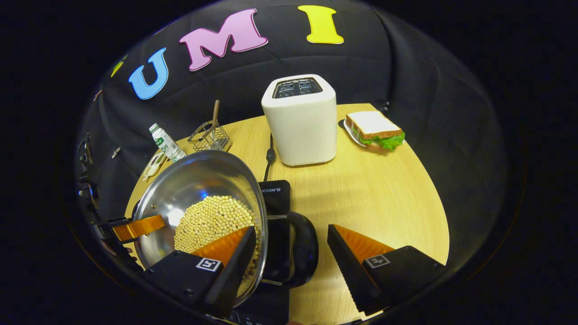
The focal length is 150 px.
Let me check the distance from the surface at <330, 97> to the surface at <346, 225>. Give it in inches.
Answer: 8.8 inches
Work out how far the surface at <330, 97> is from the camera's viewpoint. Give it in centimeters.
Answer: 18.6 centimeters
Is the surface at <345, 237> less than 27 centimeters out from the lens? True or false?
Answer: True
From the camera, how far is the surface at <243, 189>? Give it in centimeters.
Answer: 20.0 centimeters
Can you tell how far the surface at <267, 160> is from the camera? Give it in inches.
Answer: 13.8 inches
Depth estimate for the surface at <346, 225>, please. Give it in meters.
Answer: 0.199 meters
